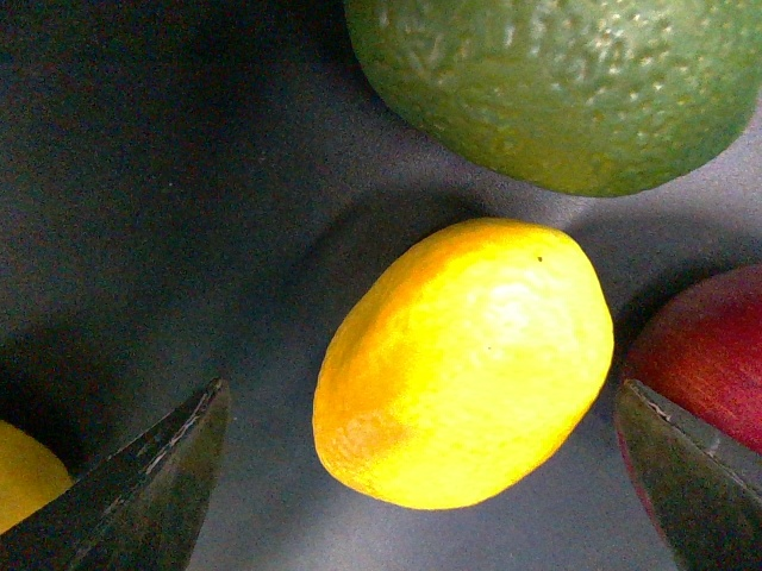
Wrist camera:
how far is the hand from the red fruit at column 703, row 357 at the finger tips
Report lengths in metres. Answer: roughly 0.059 metres
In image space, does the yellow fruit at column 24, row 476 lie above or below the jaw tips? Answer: below
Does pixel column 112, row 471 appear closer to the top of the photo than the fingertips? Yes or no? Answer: no
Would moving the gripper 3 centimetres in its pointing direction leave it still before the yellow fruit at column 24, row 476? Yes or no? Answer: no
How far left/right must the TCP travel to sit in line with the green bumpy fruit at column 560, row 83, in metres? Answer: 0.019 metres right
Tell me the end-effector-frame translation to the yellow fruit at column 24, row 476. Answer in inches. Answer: 4.4 inches left / 1.8 inches down / 0.6 inches forward
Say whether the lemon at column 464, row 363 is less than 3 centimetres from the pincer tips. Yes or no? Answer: yes
